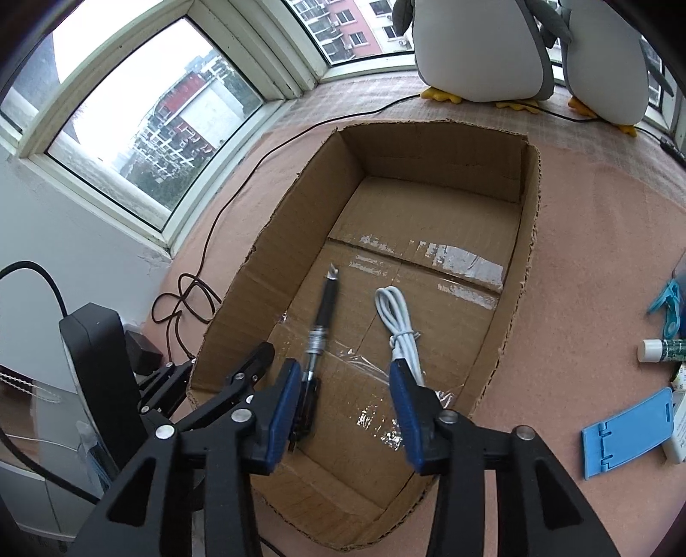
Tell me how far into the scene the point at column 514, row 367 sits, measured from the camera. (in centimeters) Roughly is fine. roughly 14 cm
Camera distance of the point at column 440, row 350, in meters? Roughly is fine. roughly 0.16 m
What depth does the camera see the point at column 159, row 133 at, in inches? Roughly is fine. roughly 13 in
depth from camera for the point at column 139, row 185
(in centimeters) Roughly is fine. roughly 33 cm
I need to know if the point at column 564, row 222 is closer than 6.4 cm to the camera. no
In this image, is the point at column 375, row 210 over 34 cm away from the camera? no
